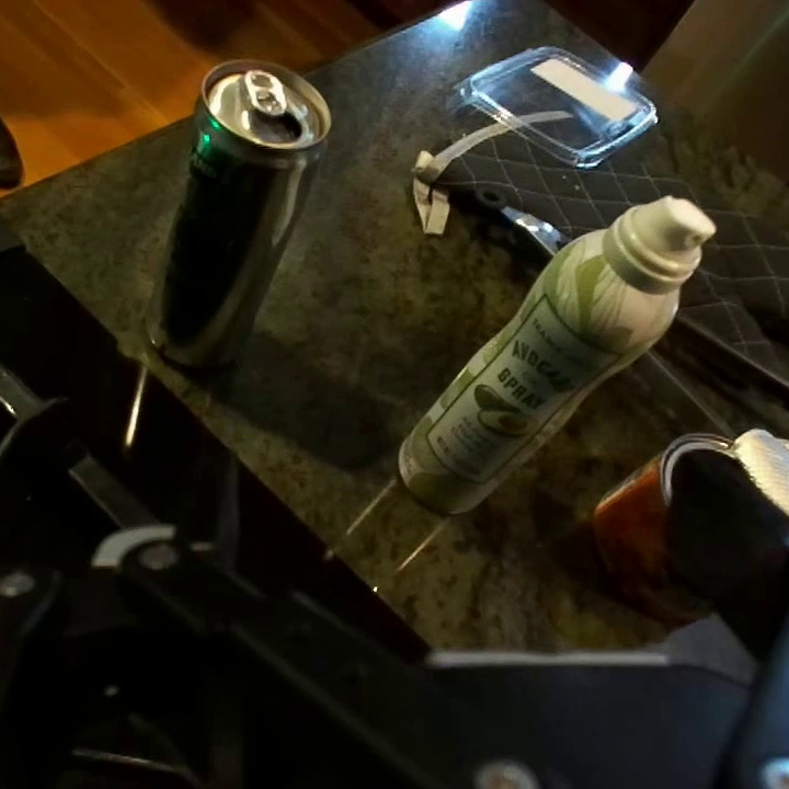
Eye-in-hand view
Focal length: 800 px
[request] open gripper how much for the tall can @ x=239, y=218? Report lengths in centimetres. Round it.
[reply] ~5 centimetres
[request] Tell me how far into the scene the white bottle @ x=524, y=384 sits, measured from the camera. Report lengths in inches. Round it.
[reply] ~14 inches
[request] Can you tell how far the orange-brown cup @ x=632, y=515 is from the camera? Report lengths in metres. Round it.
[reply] ~0.44 metres
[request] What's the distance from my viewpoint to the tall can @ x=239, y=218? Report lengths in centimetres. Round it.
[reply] ~34 centimetres
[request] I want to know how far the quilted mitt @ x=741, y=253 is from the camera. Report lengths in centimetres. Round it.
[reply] ~62 centimetres
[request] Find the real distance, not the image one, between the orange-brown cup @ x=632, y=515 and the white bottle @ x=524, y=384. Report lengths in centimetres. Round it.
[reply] ~14 centimetres
